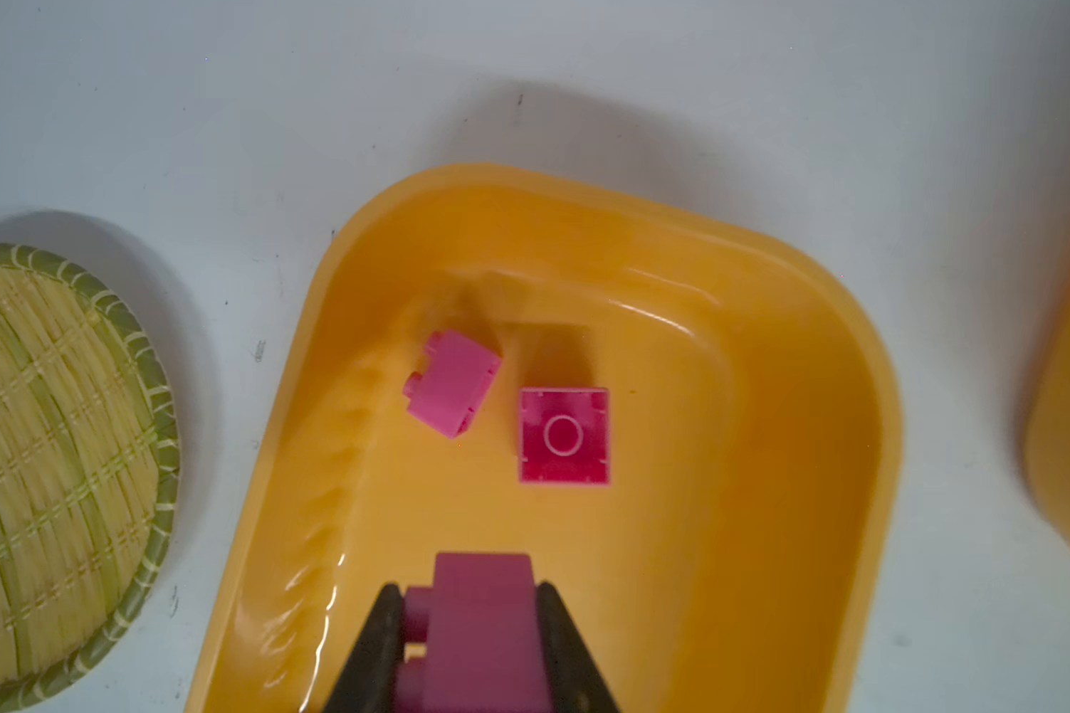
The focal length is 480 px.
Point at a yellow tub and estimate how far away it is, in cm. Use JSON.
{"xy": [707, 563], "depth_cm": 17.8}
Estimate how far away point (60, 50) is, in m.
0.234
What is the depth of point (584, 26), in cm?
20.6
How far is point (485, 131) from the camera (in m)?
0.206
